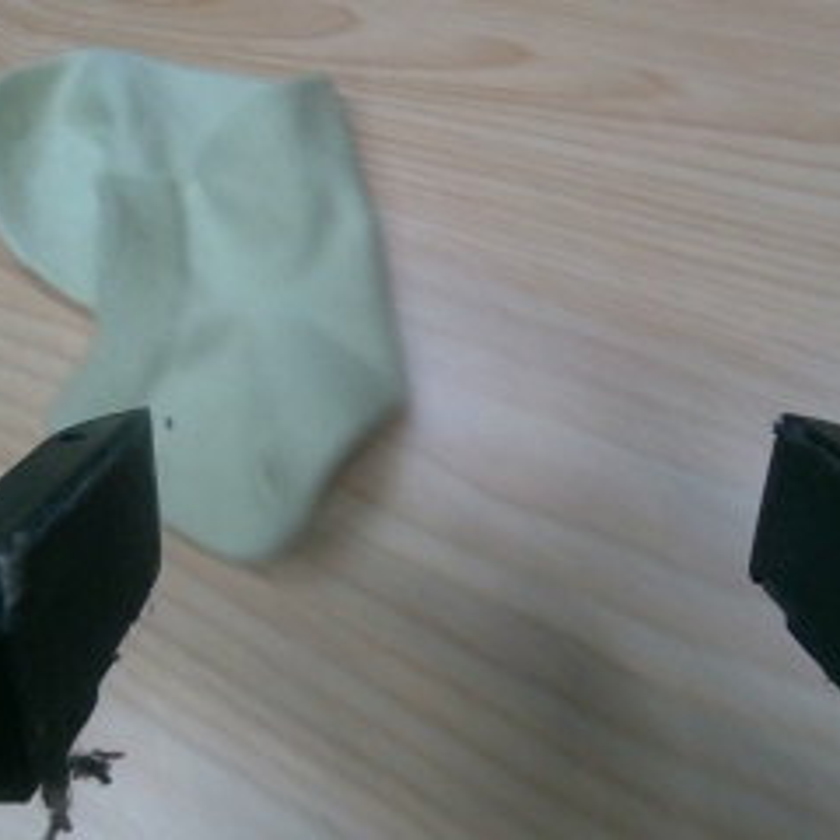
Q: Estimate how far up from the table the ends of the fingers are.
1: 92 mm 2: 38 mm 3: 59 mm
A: 2
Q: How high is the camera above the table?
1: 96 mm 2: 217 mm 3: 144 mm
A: 3
